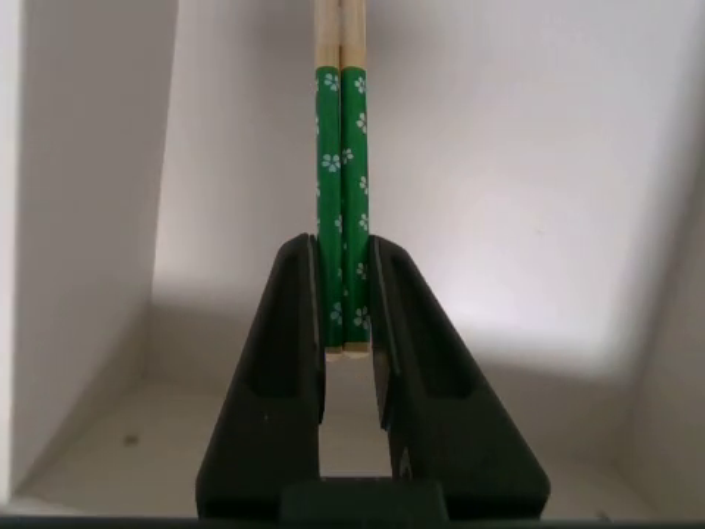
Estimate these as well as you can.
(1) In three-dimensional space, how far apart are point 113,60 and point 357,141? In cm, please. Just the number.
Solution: 16.4
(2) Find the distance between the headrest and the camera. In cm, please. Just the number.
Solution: not visible
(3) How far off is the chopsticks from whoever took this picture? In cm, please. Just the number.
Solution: 15.6
